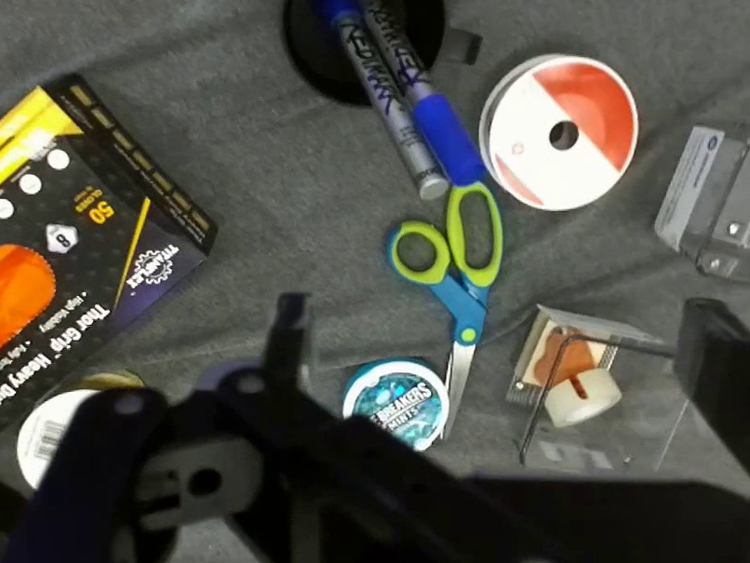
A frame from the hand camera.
Prompt: I'm wondering how far the ribbon spool at (585, 109) is from the small white roll at (594, 400). Use a full sentence.
Response: The distance from the small white roll to the ribbon spool is 206 mm.

Prompt: i need the depth for the ribbon spool
Use a full sentence.
Response: In camera coordinates, the ribbon spool has a depth of 451 mm.

Prompt: The ribbon spool — how wide is it in reality? Tell me briefly.
Response: Measured across, the ribbon spool comes to 108 mm.

Prompt: For this image, determine the depth of the small white roll. Use a full sentence.
Response: The z-distance from the camera to the small white roll is 491 mm.

